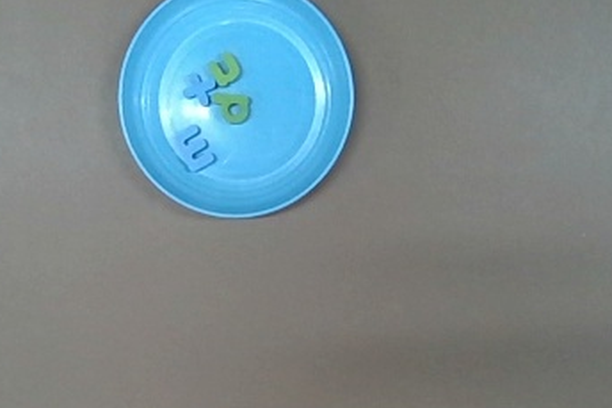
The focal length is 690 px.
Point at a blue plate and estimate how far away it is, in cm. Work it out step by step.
Position in the image: (235, 81)
Opposite edges: (120, 97), (353, 97)
Size in the image = 353 - 120 = 233 px
Real size: about 19.9 cm
Depth = focal length * real size / size in the image = 690 * 19.9 / 233 = 58.9 cm
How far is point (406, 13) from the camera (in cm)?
59.1
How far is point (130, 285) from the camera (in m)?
0.638
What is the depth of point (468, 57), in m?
0.594
